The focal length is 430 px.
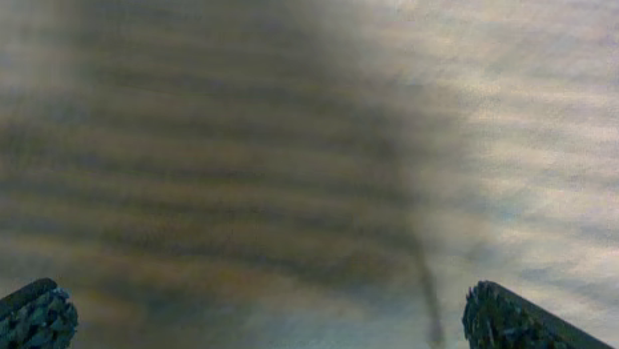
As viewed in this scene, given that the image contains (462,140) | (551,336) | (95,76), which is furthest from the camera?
(462,140)

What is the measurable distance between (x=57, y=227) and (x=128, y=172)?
0.02 metres

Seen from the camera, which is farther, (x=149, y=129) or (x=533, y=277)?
(x=533, y=277)

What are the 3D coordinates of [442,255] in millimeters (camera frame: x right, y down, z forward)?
(38, 23, 131)

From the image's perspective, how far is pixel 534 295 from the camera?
13.7cm

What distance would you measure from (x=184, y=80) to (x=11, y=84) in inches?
1.75

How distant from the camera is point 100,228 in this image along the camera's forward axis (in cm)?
10.8

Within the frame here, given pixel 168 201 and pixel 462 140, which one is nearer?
pixel 168 201

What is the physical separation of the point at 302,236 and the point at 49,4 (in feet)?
0.30

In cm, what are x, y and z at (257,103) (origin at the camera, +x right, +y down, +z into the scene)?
(-1.5, -2.0, 11.9)

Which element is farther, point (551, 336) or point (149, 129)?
point (149, 129)

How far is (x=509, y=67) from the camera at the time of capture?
13.8 cm

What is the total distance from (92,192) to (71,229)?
1.1 centimetres

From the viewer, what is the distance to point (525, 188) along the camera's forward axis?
138 millimetres

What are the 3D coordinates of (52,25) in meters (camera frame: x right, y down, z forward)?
(-0.068, -0.039, 0.107)

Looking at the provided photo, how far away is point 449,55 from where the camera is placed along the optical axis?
5.26 inches

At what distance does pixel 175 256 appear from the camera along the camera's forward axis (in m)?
0.11

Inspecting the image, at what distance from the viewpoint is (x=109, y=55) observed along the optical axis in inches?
4.34

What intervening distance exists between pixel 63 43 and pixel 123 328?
76 mm

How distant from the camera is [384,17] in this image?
0.424 feet

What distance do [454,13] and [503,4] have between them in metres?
0.02

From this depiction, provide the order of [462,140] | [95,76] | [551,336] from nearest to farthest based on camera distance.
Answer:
1. [551,336]
2. [95,76]
3. [462,140]

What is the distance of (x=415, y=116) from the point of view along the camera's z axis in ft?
0.43
